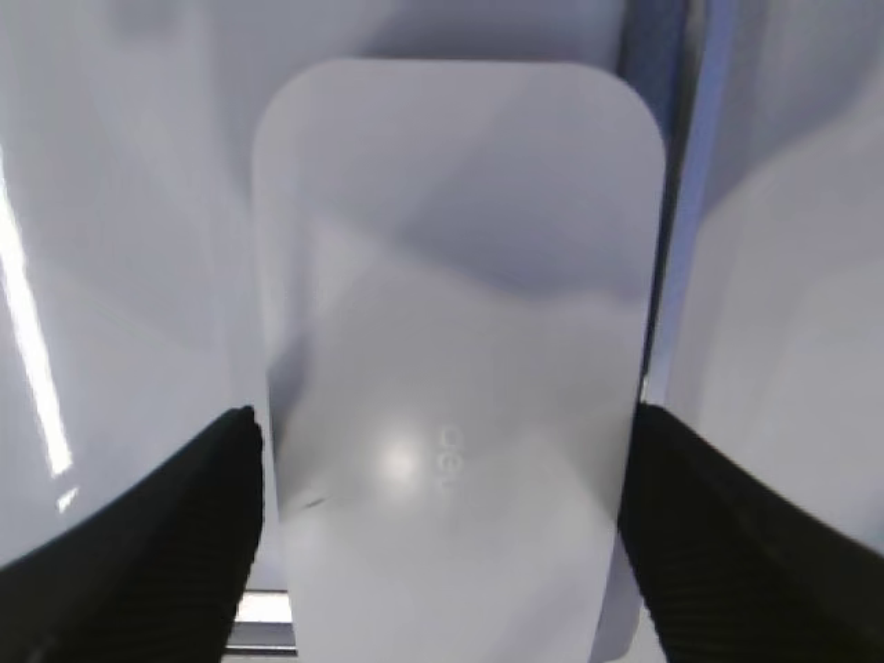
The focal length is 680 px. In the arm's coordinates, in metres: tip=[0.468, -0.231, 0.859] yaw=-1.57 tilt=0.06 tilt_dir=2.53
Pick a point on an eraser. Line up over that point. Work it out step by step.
Eraser: pixel (457, 373)
Spot straight below the gripper: (438, 448)
Error right in the image ≈ 0.003 m
Error up in the image ≈ 0.018 m
Image right, in the arm's axes = (cos(yaw), sin(yaw)) = (cos(-1.57), sin(-1.57)) = (0.001, -1.000)
Image up, in the arm's axes = (-sin(yaw), cos(yaw)) = (1.000, 0.001)
Move = error right × image right + error up × image up = 0.003 × (0.001, -1.000) + 0.018 × (1.000, 0.001) = (0.018, -0.003) m
Goal = tip + move = (0.468, -0.231) + (0.018, -0.003) = (0.486, -0.234) m
Distance to move = √(0.018² + (-0.003)²) = 0.018 m
Already lined up (within 0.02 m)? 0.018 < 0.02, so yes
